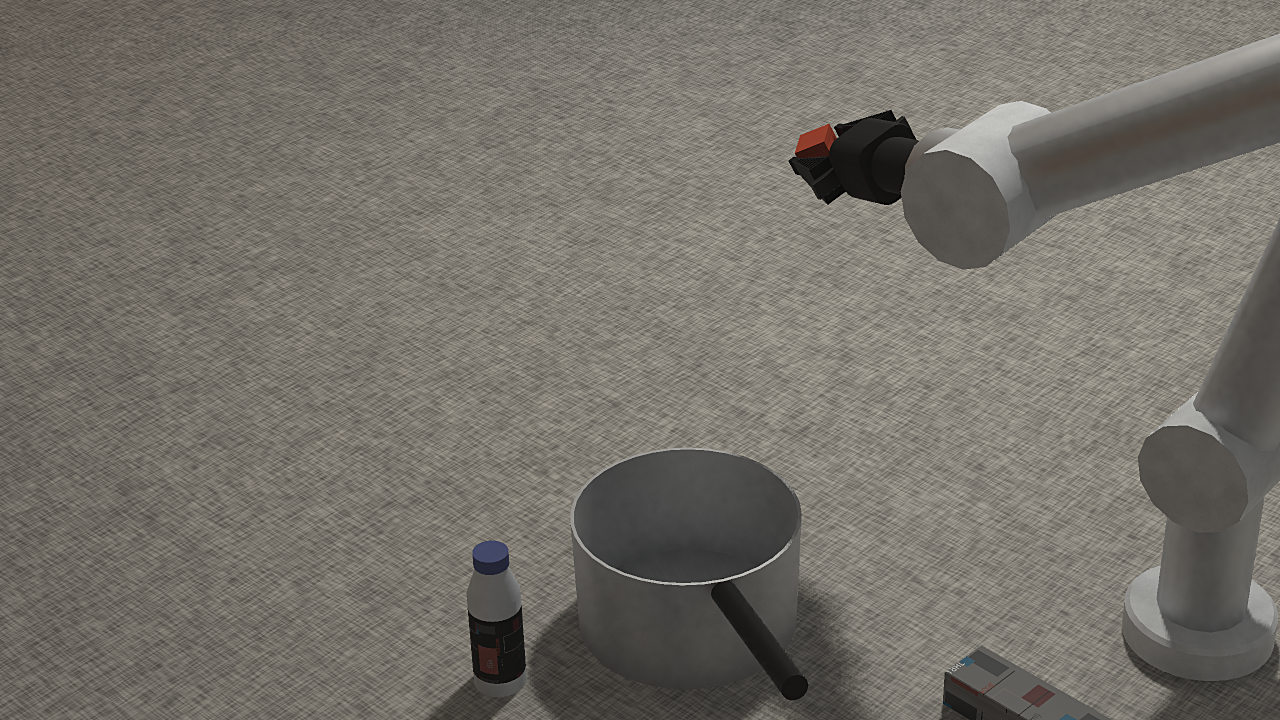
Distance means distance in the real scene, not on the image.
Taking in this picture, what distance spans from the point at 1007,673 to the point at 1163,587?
165 mm

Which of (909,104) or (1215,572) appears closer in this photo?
(1215,572)

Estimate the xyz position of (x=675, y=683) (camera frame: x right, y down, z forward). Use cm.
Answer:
(3.0, 27.6, 185.7)

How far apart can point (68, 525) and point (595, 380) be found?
1.815ft

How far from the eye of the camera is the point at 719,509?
198.8 cm

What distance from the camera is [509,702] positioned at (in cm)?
185.1

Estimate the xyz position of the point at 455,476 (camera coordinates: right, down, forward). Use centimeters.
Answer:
(-18.1, 11.4, 213.4)

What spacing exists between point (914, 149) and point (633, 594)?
1.425 feet

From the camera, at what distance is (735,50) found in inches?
116.82

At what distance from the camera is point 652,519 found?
1995 mm

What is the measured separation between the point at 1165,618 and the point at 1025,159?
464mm

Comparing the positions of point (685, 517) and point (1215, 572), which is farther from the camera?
point (685, 517)

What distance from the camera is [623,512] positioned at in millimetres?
1975

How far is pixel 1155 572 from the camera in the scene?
6.306 ft

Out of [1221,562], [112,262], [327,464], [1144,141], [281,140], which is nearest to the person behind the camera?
[1144,141]

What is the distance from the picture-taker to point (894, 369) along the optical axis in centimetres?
227.8

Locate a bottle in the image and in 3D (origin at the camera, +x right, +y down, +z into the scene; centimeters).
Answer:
(495, 622), at (-12.0, 21.9, 181.3)

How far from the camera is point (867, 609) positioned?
1944 mm
